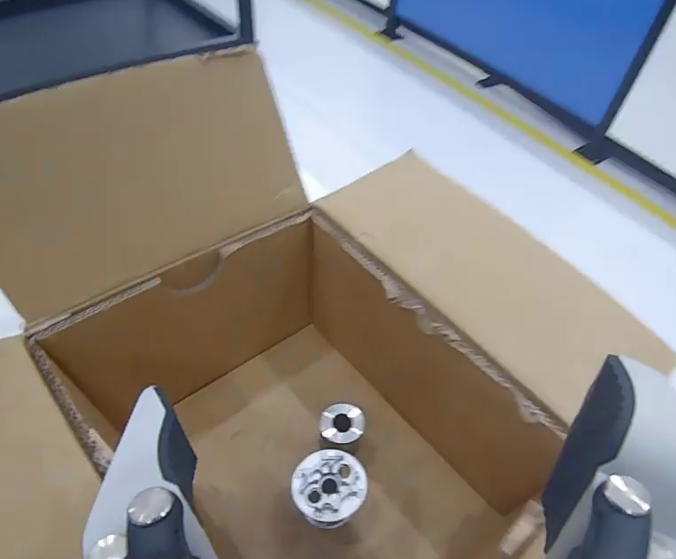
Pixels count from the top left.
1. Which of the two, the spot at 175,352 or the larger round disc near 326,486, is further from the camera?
Probably the spot at 175,352.
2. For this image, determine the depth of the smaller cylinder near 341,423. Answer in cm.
It's about 37.4 cm away.
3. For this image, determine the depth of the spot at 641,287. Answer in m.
I'd say 1.460 m.
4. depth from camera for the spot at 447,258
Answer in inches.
The spot at 447,258 sits about 13.2 in away.
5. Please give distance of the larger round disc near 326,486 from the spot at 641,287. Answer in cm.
Around 160.8 cm.
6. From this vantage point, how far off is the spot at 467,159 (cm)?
Around 191.5 cm.
